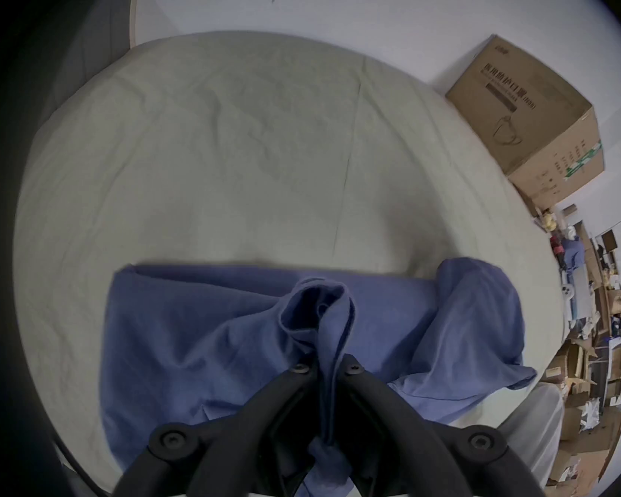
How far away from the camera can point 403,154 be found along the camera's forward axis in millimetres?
288

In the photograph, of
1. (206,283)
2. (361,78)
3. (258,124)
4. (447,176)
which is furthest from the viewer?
(361,78)

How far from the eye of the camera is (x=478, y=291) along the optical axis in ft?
0.500

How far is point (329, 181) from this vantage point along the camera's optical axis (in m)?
0.219

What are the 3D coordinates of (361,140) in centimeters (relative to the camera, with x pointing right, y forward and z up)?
(7.0, 27.2, 15.7)

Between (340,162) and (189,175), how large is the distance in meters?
0.166

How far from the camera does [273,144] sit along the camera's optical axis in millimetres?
223

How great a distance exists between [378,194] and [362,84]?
0.367 m

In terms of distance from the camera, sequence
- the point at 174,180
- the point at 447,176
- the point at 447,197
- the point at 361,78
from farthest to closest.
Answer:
the point at 361,78 → the point at 447,176 → the point at 447,197 → the point at 174,180

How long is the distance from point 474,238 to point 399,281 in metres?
0.195

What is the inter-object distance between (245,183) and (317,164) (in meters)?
0.084

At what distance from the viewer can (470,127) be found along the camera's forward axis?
0.616 m

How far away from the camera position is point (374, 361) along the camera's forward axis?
0.141m

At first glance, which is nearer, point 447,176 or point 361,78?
point 447,176

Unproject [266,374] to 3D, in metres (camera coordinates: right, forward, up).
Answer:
(-0.030, 0.119, -0.081)

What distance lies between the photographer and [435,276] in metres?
0.206

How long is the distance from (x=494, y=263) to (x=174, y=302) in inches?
16.27

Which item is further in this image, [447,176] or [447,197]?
[447,176]

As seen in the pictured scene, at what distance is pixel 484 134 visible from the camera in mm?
579

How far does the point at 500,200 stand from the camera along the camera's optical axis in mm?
374

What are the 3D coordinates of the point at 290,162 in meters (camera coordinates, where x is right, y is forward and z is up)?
(-0.022, 0.218, 0.094)

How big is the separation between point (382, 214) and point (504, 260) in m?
0.281

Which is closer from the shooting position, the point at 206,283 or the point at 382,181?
the point at 206,283
